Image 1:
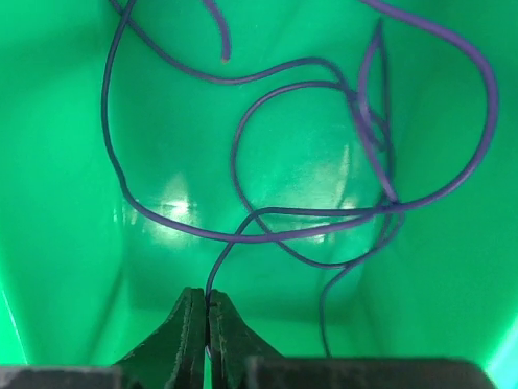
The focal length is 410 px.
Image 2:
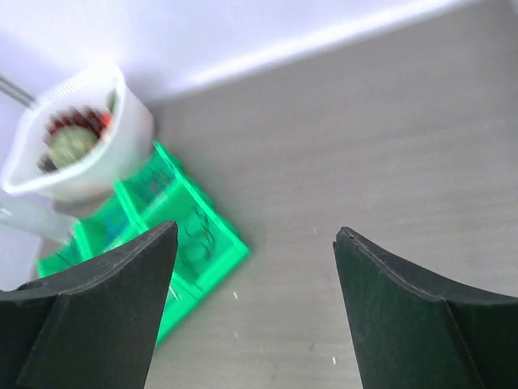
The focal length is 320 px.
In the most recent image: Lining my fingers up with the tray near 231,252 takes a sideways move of 5 cm left.
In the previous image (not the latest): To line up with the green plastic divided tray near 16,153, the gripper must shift left.
